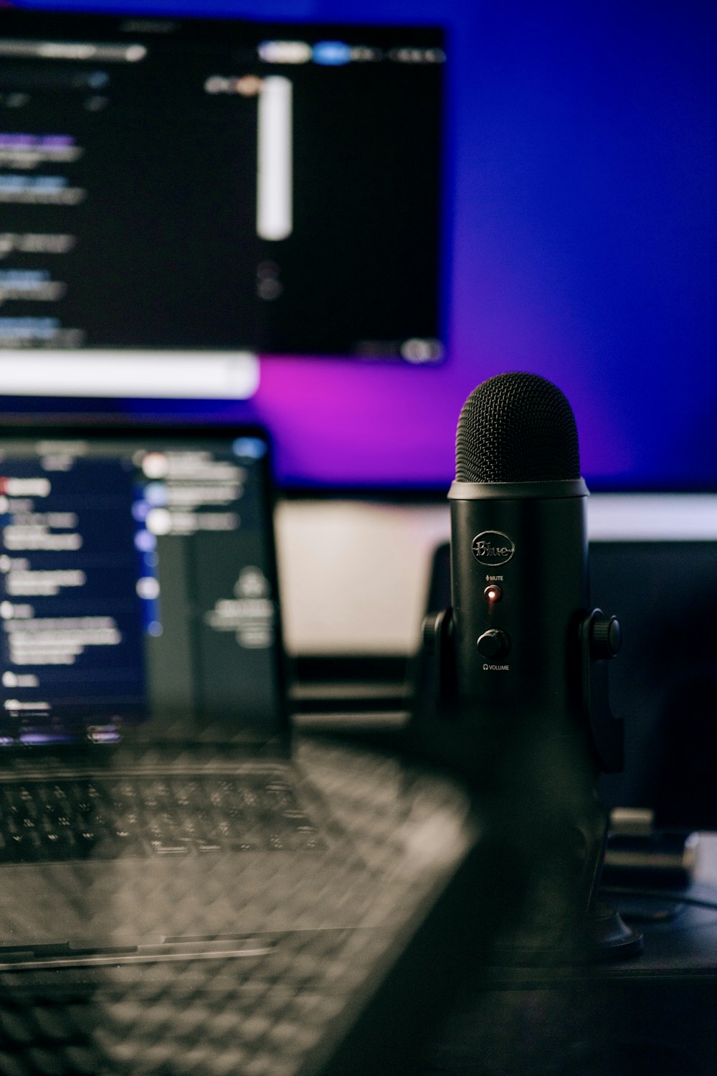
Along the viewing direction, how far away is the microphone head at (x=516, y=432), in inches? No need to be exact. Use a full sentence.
Seen from the camera, the microphone head at (x=516, y=432) lies at a depth of 30 in.
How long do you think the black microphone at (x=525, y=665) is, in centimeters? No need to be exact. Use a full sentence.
In the real world, the longest dimension of the black microphone at (x=525, y=665) is about 29 cm.
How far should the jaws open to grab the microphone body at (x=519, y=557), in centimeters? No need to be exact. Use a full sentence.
The real-world width of the microphone body at (x=519, y=557) is close to 7 cm.
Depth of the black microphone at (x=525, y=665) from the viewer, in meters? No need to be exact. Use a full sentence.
Seen from the camera, the black microphone at (x=525, y=665) lies at a depth of 0.75 m.
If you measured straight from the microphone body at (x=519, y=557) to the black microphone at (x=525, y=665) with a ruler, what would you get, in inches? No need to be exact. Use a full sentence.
The distance of the microphone body at (x=519, y=557) from the black microphone at (x=525, y=665) is about 2 in.
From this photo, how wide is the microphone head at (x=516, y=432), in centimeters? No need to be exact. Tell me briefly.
Measured across, the microphone head at (x=516, y=432) comes to 6 cm.
